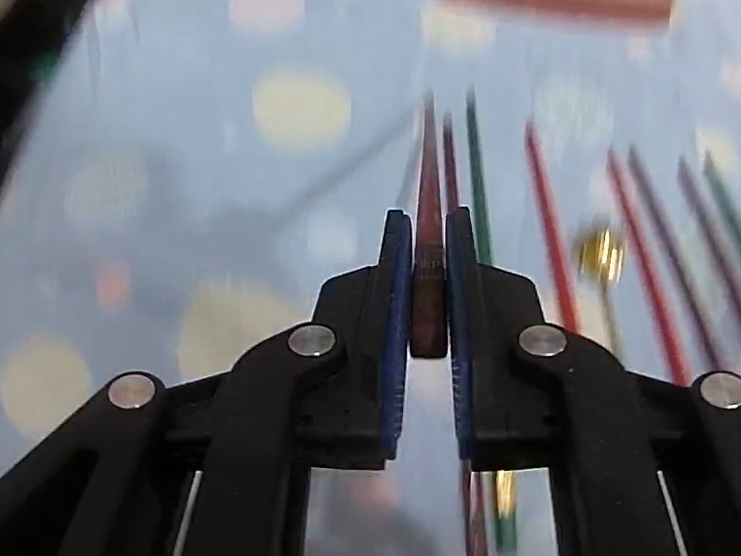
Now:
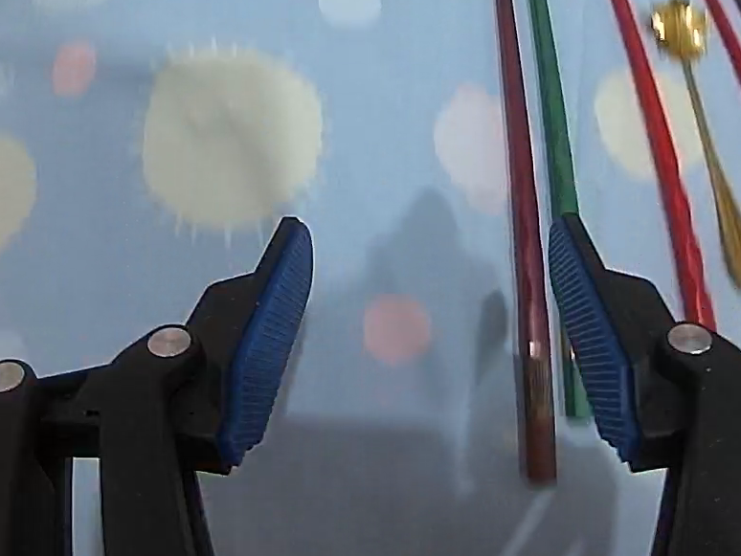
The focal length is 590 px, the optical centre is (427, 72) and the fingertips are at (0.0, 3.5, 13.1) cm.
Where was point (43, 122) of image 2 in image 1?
[90, 325]
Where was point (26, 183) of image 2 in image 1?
[82, 375]
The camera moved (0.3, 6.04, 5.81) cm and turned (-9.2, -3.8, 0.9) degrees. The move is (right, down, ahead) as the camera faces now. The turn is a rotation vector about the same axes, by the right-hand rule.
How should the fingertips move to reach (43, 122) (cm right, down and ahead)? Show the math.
Same point in image 1: (90, 325)
Lens distortion: too large to triangulate
Depth ≈ 17.4 cm
Right of the camera ≈ -13.4 cm
Down from the camera ≈ 1.7 cm
Offset = (right, down, depth) − fingertips = (-13.4, 1.7, 17.4) − (0.0, 3.5, 13.1) = (-13.4, -1.8, 4.3) cm
Between the fingers? no
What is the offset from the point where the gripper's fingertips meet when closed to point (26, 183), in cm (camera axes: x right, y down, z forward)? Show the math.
Same point in image 1: (82, 375)
Lens distortion: too large to triangulate
Depth ≈ 16.1 cm
Right of the camera ≈ -13.4 cm
Down from the camera ≈ 3.7 cm
Offset = (right, down, depth) − fingertips = (-13.4, 3.7, 16.1) − (0.0, 3.5, 13.1) = (-13.4, 0.2, 3.0) cm
Between the fingers? no
